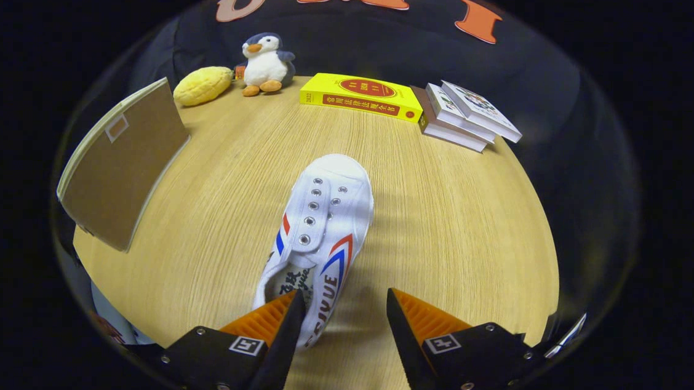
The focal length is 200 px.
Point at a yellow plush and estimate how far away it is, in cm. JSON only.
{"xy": [202, 85], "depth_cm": 30.2}
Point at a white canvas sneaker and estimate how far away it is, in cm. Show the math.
Location: (319, 229)
Edge pixels: (276, 236), (352, 264)
Apparent span = sqrt((352 - 276)^2 + (264 - 236)^2) = 81 px
True span: about 6.9 cm
Distance = focal length * true span / apparent span = 200 * 6.9 / 81 = 17.0 cm
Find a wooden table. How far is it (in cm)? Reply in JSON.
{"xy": [467, 229], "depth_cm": 24.5}
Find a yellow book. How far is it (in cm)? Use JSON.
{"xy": [362, 96], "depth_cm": 34.4}
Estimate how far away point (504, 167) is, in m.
0.358
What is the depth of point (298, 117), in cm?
34.0
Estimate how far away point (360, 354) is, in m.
0.149
